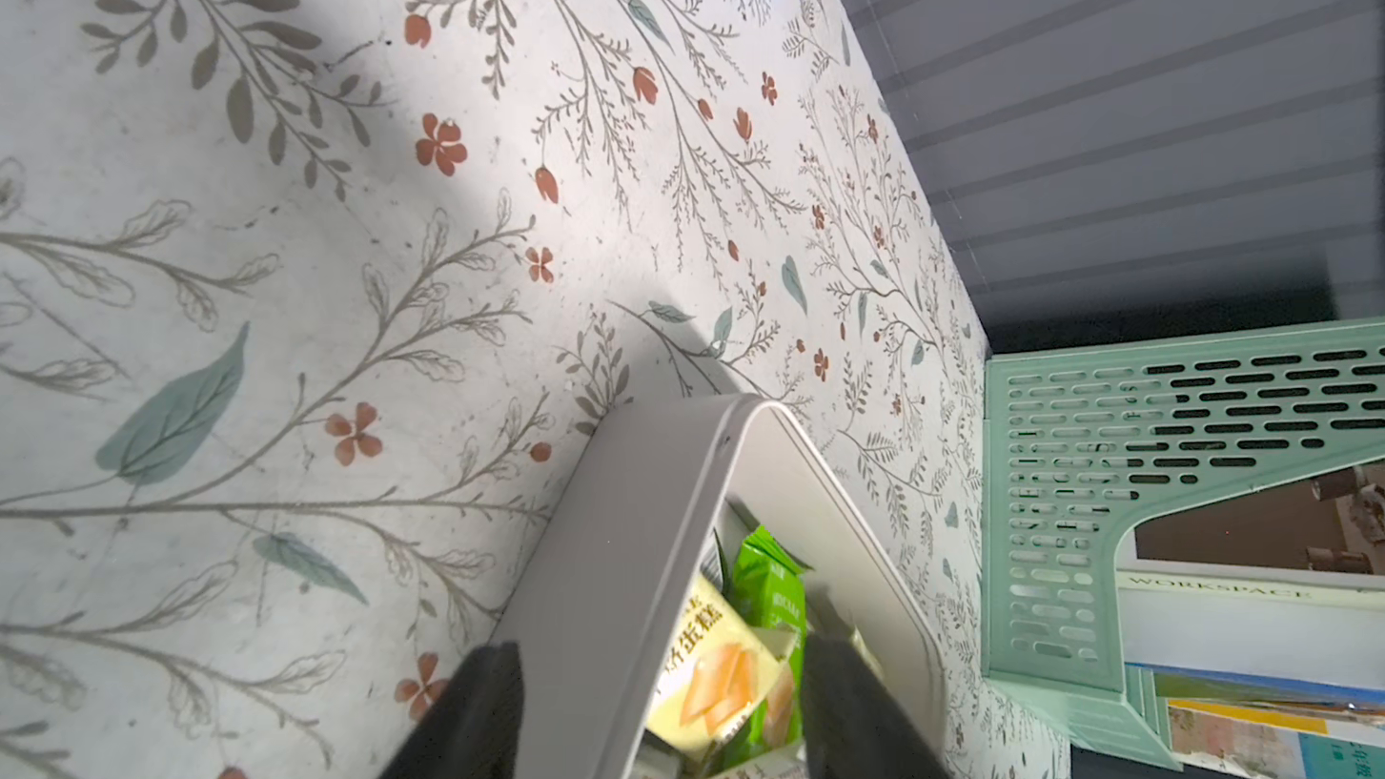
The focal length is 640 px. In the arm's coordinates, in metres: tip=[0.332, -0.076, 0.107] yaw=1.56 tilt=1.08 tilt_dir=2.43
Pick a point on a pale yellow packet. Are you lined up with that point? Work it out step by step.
Pale yellow packet: pixel (721, 670)
Where the gripper would land if lowered straight down: (355, 611)
Offset right in the image ~ 0.099 m
Offset up in the image ~ -0.024 m
Image right, in the arm's axes = (cos(yaw), sin(yaw)) = (cos(1.56), sin(1.56)) = (0.011, 1.000)
Image up, in the arm's axes = (-sin(yaw), cos(yaw)) = (-1.000, 0.011)
Move = offset right * image right + offset up * image up = 0.099 * (0.011, 1.000) + (-0.024) * (-1.000, 0.011) = (0.025, 0.099) m
Target = tip + move = (0.332, -0.076) + (0.025, 0.099) = (0.357, 0.023) m
Length of the move = sqrt(0.025**2 + 0.099**2) = 0.102 m
Lined up (within 0.02 m)? 0.102 >= 0.02, so no
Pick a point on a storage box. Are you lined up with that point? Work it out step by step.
Storage box: pixel (682, 456)
Where the gripper would land if lowered straight down: (355, 611)
Offset right in the image ~ 0.069 m
Offset up in the image ~ 0.035 m
Image right, in the arm's axes = (cos(yaw), sin(yaw)) = (cos(1.56), sin(1.56)) = (0.011, 1.000)
Image up, in the arm's axes = (-sin(yaw), cos(yaw)) = (-1.000, 0.011)
Move = offset right * image right + offset up * image up = 0.069 * (0.011, 1.000) + 0.035 * (-1.000, 0.011) = (-0.034, 0.069) m
Target = tip + move = (0.332, -0.076) + (-0.034, 0.069) = (0.298, -0.007) m
Length of the move = sqrt((-0.034)**2 + 0.069**2) = 0.077 m
Lined up (within 0.02 m)? 0.077 >= 0.02, so no
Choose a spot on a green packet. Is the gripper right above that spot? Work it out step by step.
Green packet: pixel (764, 594)
Where the gripper would land if lowered straight down: (355, 611)
Offset right in the image ~ 0.138 m
Offset up in the image ~ -0.008 m (measured parallel to the ground, though from here the point appears above the landing spot)
Image right, in the arm's axes = (cos(yaw), sin(yaw)) = (cos(1.56), sin(1.56)) = (0.011, 1.000)
Image up, in the arm's axes = (-sin(yaw), cos(yaw)) = (-1.000, 0.011)
Move = offset right * image right + offset up * image up = 0.138 * (0.011, 1.000) + (-0.008) * (-1.000, 0.011) = (0.010, 0.138) m
Target = tip + move = (0.332, -0.076) + (0.010, 0.138) = (0.342, 0.062) m
Length of the move = sqrt(0.010**2 + 0.138**2) = 0.138 m
Lined up (within 0.02 m)? 0.138 >= 0.02, so no
